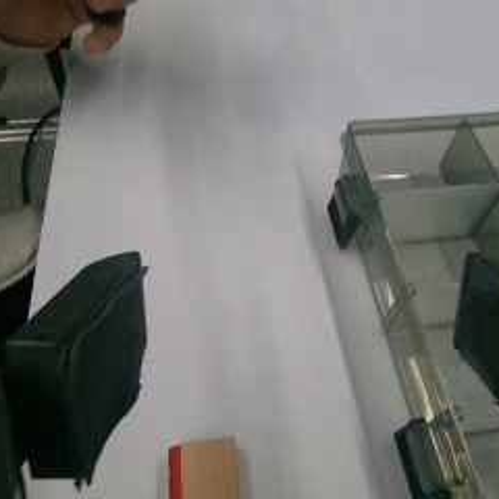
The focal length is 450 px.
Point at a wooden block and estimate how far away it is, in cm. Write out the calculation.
Pixel: (204, 473)
Endpoints: (169, 467), (235, 467)
Span in pixels = 235 - 169 = 66 px
True span: about 2.4 cm
Depth = focal length * true span / span in pixels = 450 * 2.4 / 66 = 16.4 cm
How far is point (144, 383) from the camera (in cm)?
19.4
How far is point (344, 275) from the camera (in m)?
0.23
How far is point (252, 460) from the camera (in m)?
0.18
